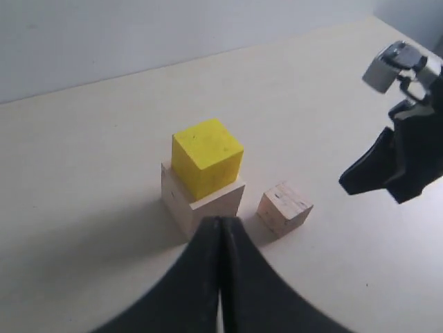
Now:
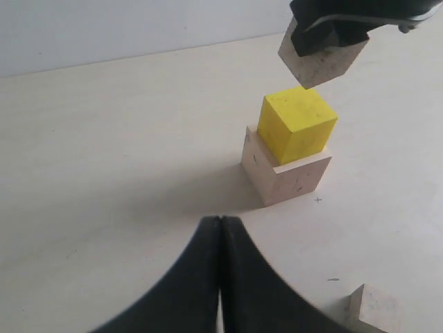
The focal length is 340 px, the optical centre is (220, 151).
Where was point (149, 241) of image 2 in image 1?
[65, 300]
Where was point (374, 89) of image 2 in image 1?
[283, 110]
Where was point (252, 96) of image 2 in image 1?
[168, 127]
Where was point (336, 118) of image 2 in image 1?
[242, 151]
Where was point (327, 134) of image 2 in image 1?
[236, 166]
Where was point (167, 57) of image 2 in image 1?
[75, 92]
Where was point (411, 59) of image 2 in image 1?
[313, 79]
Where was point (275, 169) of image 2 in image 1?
[191, 205]
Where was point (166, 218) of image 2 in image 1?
[83, 271]
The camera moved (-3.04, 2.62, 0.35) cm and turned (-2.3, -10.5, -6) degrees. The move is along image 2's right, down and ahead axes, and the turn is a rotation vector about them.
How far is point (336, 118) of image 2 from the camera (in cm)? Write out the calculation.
Match in image 1: (242, 151)
Lens distortion: small
With the camera's turn undone = (242, 151) rotated by (2.3, 10.5, 6) degrees = (307, 143)
Disparity in x = 307 − 336 = -29 px
Pixels from centre = 307 − 220 = 87 px
Depth = (focal length × move right − pixels from centre × move ahead) / disparity = (340 × (-3.04) − 87 × 0.35) / (-29) = (-1033.6 − 30.45) / (-29) = -1064.05 / (-29) = 36.7 cm
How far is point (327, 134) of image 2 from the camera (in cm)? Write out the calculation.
Match in image 1: (236, 166)
Lens distortion: small
With the camera's turn undone = (236, 166) rotated by (2.3, 10.5, 6) degrees = (299, 157)
Disparity in x = 299 − 327 = -28 px
Pixels from centre = 299 − 220 = 79 px
Depth = (focal length × move right − pixels from centre × move ahead) / disparity = (340 × (-3.04) − 79 × 0.35) / (-28) = (-1033.6 − 27.65) / (-28) = -1061.25 / (-28) = 37.9 cm
